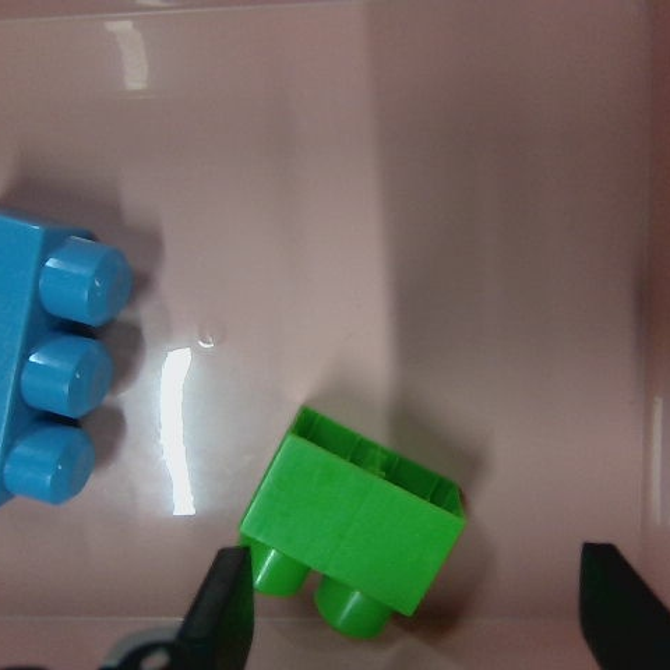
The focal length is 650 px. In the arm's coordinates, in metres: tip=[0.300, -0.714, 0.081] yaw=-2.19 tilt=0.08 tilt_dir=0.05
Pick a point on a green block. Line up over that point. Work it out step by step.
Green block: at (342, 508)
Where the gripper would land: (411, 511)
Offset right in the image ≈ -0.022 m
Offset up in the image ≈ 0.002 m
Image right, in the arm's axes = (cos(yaw), sin(yaw)) = (cos(-2.19), sin(-2.19)) = (-0.580, -0.814)
Image up, in the arm's axes = (-sin(yaw), cos(yaw)) = (0.814, -0.580)
Move = offset right · image right + offset up · image up = -0.022 · (-0.580, -0.814) + 0.002 · (0.814, -0.580) = (0.014, 0.017) m
Goal = tip + move = (0.300, -0.714) + (0.014, 0.017) = (0.314, -0.697) m
Distance to move = √(0.014² + 0.017²) = 0.022 m
Already lined up (within 0.02 m)? 0.022 ≥ 0.02, so no
